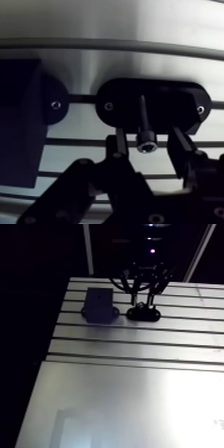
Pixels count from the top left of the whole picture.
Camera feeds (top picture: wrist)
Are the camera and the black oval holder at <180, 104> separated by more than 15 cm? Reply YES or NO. YES
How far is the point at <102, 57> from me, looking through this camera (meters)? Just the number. 0.192
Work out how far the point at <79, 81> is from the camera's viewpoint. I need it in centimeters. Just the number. 20.3
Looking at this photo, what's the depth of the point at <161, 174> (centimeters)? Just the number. 27.9
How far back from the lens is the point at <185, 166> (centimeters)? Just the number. 13.9
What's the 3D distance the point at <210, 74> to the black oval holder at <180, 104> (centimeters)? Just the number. 4.1
